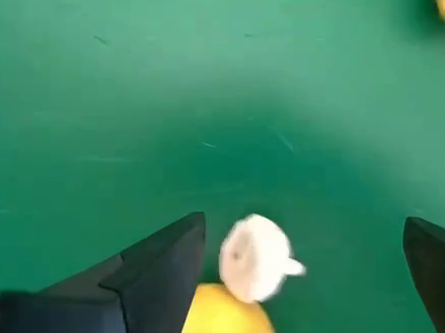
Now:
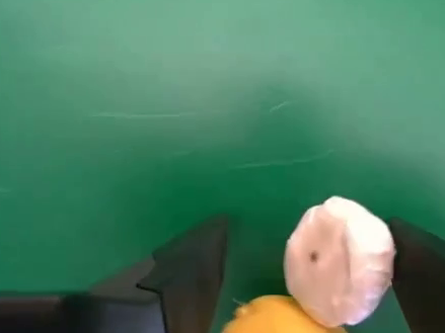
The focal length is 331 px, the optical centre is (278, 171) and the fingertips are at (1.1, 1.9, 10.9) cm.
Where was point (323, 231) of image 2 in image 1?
[242, 239]
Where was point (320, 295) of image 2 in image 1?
[239, 282]
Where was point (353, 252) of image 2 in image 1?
[257, 257]
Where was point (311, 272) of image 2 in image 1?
[234, 267]
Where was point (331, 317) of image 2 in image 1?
[247, 296]
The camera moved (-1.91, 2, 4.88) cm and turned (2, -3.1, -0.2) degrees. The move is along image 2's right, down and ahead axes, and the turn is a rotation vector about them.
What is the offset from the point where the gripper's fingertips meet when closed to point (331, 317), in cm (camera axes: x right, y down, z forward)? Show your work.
In image 1: (247, 296)
Lens distortion: small
Corrected for the turn = (247, 296) rotated by (-2, 3.1, 0.2) degrees = (264, 309)
Disparity in x = 264 − 331 = -67 px
Pixels from centre = 264 − 278 = -14 px
Depth = (focal length × move right − pixels from centre × move ahead) / disparity = (331 × (-1.91) − (-14) × 4.88) / (-67) = (-632.21 − (-68.32)) / (-67) = -563.89 / (-67) = 8.4 cm
Right of the camera = (x − centre x) × depth / focal length = (331 − 278) × 8.4 / 331 = 1.3 cm
Down from the camera = (y − centre y) × depth / focal length = (317 − 171) × 8.4 / 331 = 3.7 cm
Offset = (right, down, depth) − fingertips = (1.3, 3.7, 8.4) − (1.1, 1.9, 10.9) = (0.2, 1.8, -2.5) cm
Between the fingers? maybe
